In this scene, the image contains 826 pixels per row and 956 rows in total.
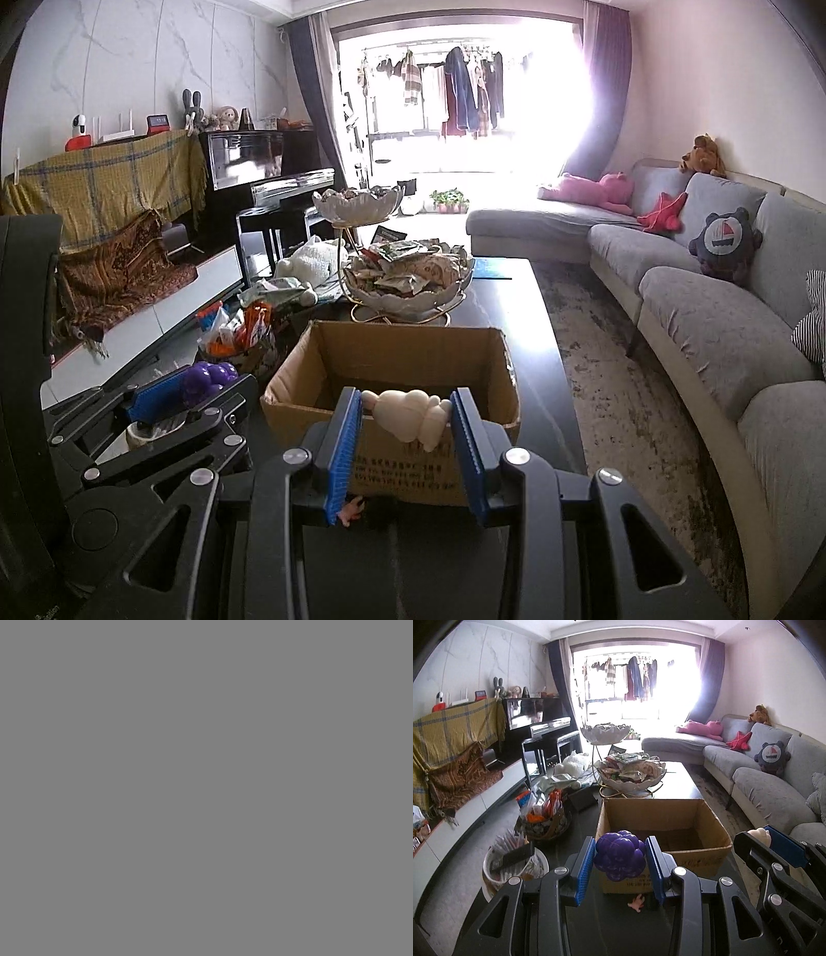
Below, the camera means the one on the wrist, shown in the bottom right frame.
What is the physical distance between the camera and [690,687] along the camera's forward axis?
2191mm

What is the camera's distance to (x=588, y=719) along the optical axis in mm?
3616

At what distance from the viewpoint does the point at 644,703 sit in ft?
10.091

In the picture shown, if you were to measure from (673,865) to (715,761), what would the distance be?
5.149ft

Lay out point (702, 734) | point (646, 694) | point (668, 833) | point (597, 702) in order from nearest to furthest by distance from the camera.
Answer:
1. point (668, 833)
2. point (702, 734)
3. point (646, 694)
4. point (597, 702)

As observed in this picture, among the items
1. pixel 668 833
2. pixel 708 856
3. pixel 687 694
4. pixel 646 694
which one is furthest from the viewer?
pixel 646 694

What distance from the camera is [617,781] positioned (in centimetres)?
54.2

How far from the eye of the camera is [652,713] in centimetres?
319.1

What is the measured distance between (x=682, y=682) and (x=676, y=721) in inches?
34.05

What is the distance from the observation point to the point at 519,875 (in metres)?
0.254

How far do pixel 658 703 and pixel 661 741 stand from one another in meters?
1.961

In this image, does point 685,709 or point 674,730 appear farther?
point 685,709

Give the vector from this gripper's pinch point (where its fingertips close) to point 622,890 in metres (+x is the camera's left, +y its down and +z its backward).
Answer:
(-0.005, 0.146, -0.154)

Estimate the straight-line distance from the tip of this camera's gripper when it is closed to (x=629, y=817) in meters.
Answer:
0.224

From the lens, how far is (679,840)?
0.352 m

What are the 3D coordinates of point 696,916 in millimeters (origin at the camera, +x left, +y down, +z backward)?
(-31, 48, -47)

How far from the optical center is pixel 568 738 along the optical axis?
2.139 meters

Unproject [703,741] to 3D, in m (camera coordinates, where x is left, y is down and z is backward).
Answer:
(-1.035, -0.730, -1.678)

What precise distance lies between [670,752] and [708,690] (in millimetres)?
1506

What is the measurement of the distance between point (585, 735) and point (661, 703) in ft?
10.516

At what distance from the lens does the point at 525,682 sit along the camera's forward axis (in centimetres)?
161.3

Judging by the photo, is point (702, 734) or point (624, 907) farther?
point (702, 734)

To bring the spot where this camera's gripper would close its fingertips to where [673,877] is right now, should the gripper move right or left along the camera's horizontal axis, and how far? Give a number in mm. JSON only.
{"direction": "right", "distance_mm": 29}

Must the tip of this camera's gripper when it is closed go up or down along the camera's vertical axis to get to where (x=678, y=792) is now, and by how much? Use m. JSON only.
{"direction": "up", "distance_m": 0.069}

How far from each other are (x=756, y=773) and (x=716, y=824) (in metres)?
1.002

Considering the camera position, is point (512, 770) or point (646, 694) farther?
point (646, 694)

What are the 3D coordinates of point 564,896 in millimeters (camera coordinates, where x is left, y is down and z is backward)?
(27, 47, -64)
